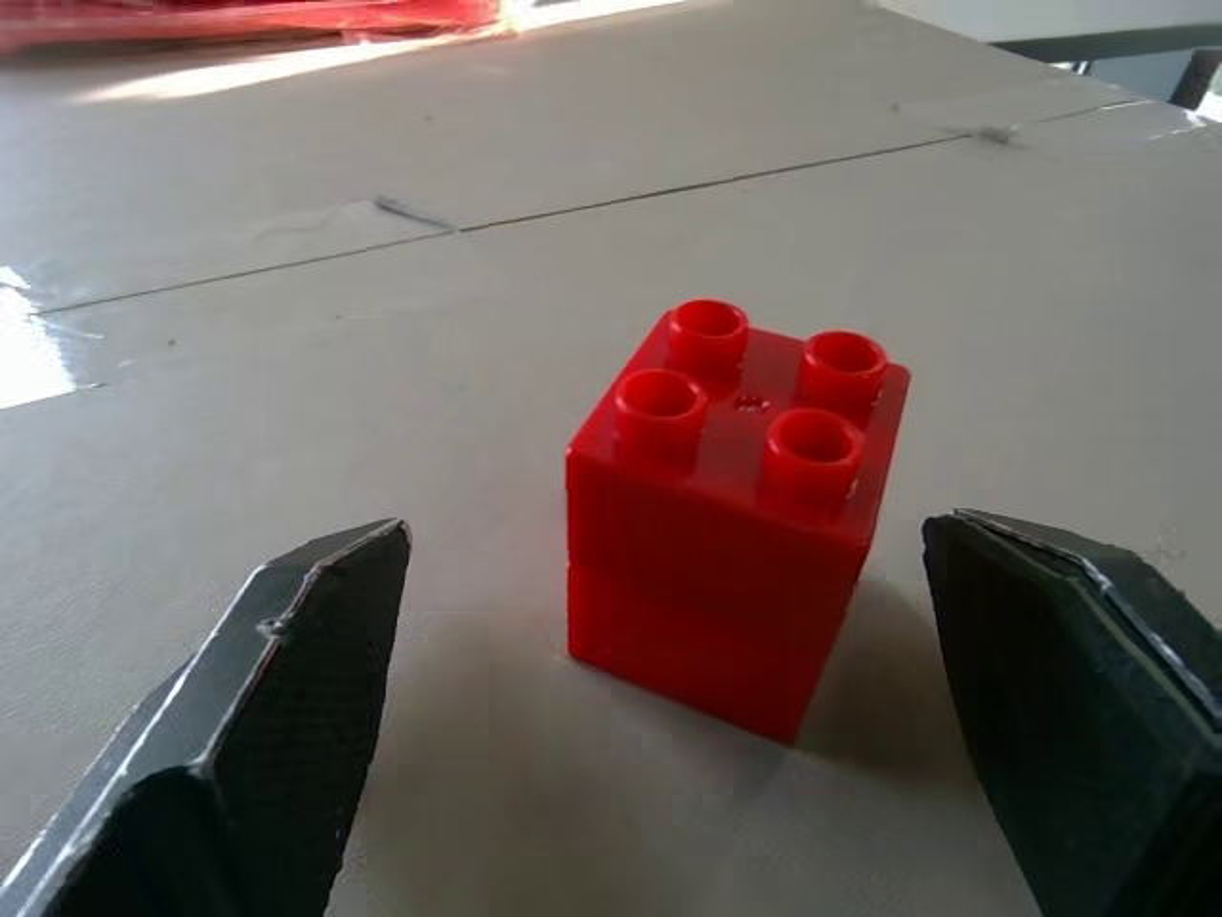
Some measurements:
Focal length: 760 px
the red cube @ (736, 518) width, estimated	3.3 cm
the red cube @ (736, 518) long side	5.0 cm
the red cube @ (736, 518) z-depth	7.9 cm
